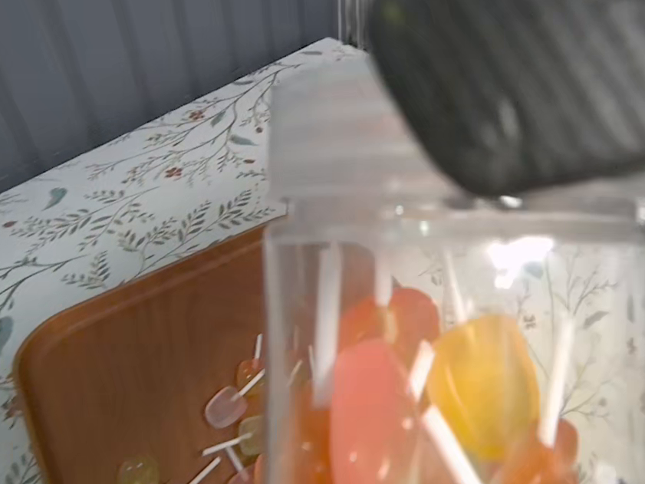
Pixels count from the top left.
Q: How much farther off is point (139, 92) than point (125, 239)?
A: ~10.9 centimetres
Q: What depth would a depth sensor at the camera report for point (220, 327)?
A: ~39.9 centimetres
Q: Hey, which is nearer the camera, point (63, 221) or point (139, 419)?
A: point (139, 419)
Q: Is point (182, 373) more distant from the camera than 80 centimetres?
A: no
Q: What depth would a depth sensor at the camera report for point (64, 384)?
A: ~38.0 centimetres
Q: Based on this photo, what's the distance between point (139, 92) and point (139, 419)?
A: ~33.8 centimetres
